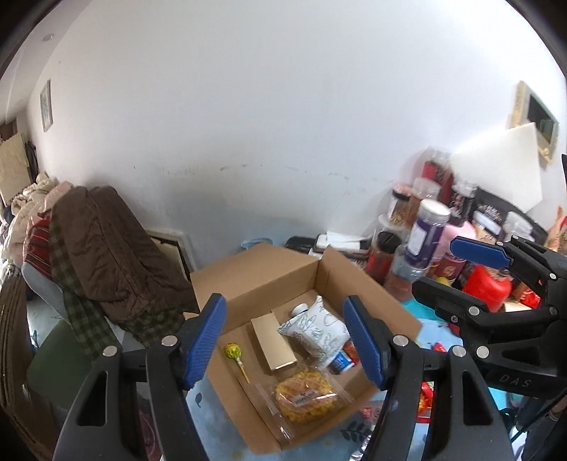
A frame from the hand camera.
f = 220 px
Give me the depth of the surface at (413, 112).
A: 18 cm
B: 36 cm

B: 36 cm

What's the range from the camera to the surface at (401, 220)?
A: 30 cm
B: 47 cm

B: 47 cm

Can you measure the surface at (401, 220) to the surface at (185, 112)?
A: 160 cm
B: 249 cm
C: 103 cm
D: 66 cm

D: 66 cm

What distance is the surface at (185, 112) from the camera at?
A: 51 cm
B: 24 cm

A: 51 cm

Tell me the distance between the camera and the surface at (214, 82).
A: 44 cm
B: 10 cm
C: 22 cm
D: 5 cm

A: 44 cm

Who's closer to the camera, the surface at (310, 391) or the surface at (207, 82)?
A: the surface at (207, 82)
B: the surface at (310, 391)

B: the surface at (310, 391)

